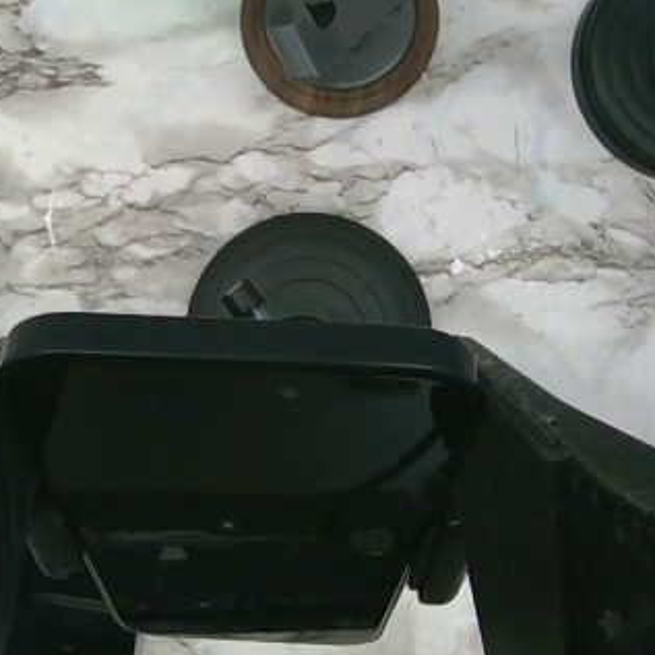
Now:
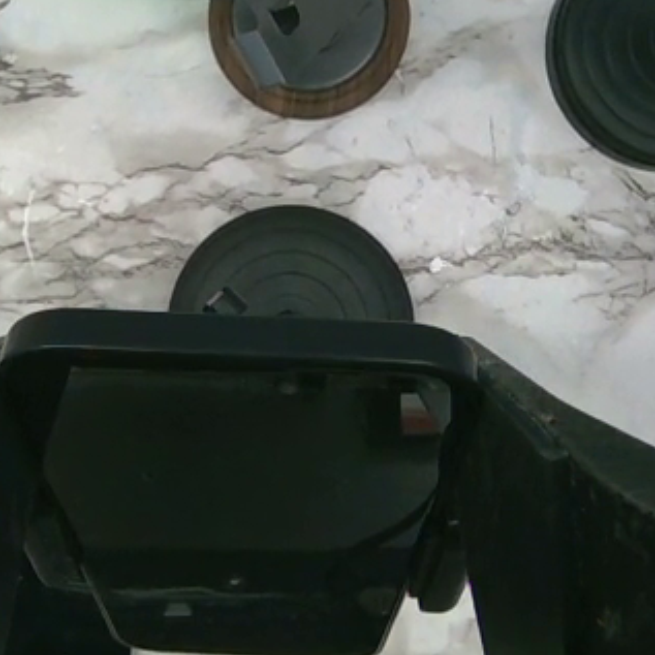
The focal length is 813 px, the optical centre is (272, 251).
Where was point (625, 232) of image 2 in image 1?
[644, 242]
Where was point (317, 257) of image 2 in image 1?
[339, 253]
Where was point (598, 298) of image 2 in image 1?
[616, 306]
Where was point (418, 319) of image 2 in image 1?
[433, 321]
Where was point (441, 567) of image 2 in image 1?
on the gripper
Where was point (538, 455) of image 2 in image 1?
on the gripper
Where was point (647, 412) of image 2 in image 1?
out of view
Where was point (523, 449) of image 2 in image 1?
on the gripper
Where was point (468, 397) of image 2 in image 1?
on the gripper
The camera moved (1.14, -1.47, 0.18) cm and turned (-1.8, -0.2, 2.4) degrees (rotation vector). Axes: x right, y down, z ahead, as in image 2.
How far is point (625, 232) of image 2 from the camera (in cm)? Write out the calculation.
In image 1: (644, 242)
Lens distortion: small
Without the rotation = (644, 242) rotated by (1.8, 0.2, -2.4) degrees = (647, 201)
Disparity in y = 201 − 232 = -31 px
Pixels from centre = 201 − 251 = -50 px
Depth = (focal length × move down − pixels from centre × move ahead) ÷ disparity = (813 × (-1.47) − (-50) × 0.18) ÷ (-31) = (-1195.11 − (-9)) ÷ (-31) = -1186.11 ÷ (-31) = 38.3 cm
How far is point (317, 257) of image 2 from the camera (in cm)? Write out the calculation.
In image 1: (339, 253)
Lens distortion: small
Without the rotation = (339, 253) rotated by (1.8, 0.2, -2.4) degrees = (341, 225)
Disparity in y = 225 − 257 = -32 px
Pixels from centre = 225 − 251 = -26 px
Depth = (focal length × move down − pixels from centre × move ahead) ÷ disparity = (813 × (-1.47) − (-26) × 0.18) ÷ (-32) = (-1195.11 − (-4.68)) ÷ (-32) = -1190.43 ÷ (-32) = 37.2 cm
